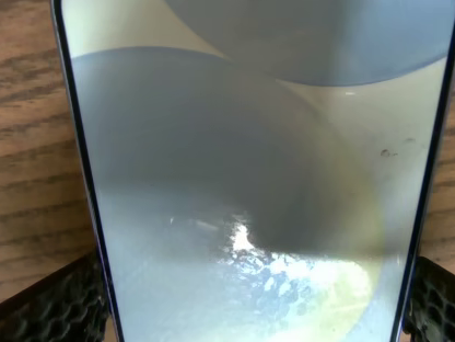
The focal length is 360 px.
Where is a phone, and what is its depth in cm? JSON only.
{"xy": [259, 64], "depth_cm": 6.7}
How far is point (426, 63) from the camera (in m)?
0.067
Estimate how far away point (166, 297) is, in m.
0.089
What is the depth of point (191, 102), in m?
0.070
